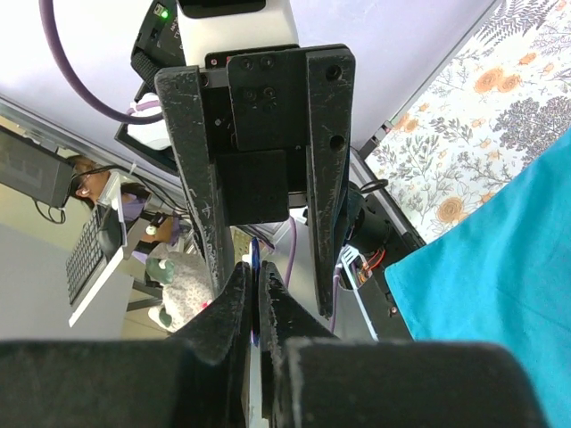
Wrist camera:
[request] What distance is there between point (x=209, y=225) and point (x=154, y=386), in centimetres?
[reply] about 15.3 cm
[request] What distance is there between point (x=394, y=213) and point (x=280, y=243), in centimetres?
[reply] about 34.5 cm
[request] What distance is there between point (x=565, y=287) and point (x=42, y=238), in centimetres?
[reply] about 269.0 cm
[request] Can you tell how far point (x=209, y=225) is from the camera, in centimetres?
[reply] about 18.1 cm
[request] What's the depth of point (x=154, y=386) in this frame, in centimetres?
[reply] about 3.1 cm
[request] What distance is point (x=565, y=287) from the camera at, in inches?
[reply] about 15.6 in
